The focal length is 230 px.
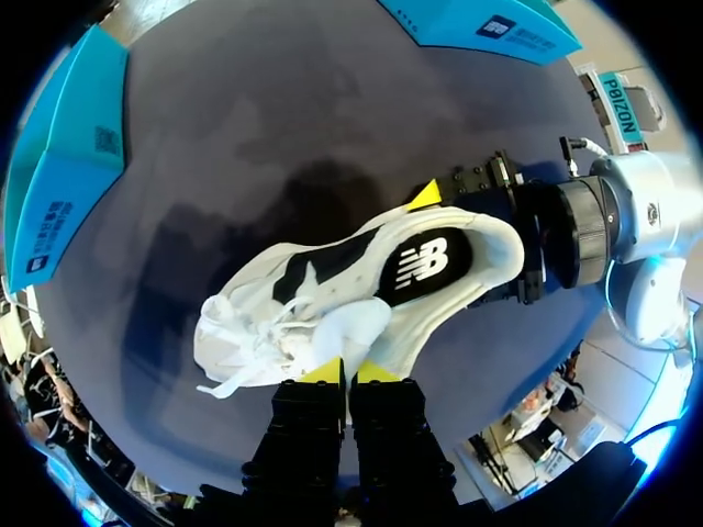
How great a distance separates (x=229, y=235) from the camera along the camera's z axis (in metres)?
0.206

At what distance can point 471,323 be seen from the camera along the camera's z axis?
26.2 centimetres

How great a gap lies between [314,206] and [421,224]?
10.8 centimetres

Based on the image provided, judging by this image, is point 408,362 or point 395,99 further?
point 395,99

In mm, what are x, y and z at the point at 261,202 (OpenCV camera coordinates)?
(-84, -64, 205)

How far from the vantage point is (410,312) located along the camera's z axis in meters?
0.179

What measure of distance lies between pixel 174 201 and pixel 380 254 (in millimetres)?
222

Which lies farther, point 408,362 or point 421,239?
point 421,239

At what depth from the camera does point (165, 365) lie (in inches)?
8.56

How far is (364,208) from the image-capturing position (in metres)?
0.220

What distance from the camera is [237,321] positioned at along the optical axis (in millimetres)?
143

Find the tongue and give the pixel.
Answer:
(354, 327)

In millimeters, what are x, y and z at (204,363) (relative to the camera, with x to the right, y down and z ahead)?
(-131, 86, 168)

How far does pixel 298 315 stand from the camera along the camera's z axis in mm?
137

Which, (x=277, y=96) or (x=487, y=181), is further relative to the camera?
(x=277, y=96)

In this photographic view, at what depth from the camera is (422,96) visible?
203mm

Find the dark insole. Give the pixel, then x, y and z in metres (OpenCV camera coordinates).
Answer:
[423, 265], at (0.065, -0.003, 0.198)

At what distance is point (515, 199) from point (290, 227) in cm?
20.4

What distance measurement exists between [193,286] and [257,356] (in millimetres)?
127
